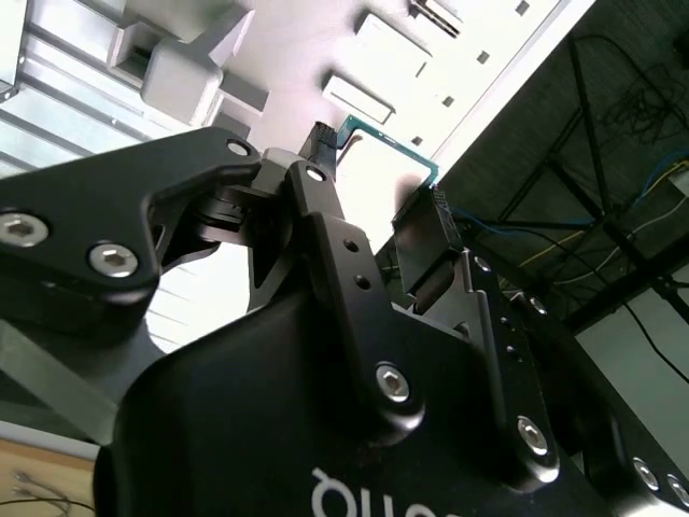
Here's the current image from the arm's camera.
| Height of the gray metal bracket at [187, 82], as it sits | 14.6 centimetres |
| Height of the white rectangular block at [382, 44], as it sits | 1.7 centimetres |
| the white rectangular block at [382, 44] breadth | 2.6 centimetres |
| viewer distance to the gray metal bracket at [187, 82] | 18.7 centimetres |
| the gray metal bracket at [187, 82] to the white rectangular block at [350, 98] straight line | 16.0 centimetres |
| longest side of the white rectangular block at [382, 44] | 5.3 centimetres |
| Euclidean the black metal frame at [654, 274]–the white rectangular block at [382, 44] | 93.9 centimetres |
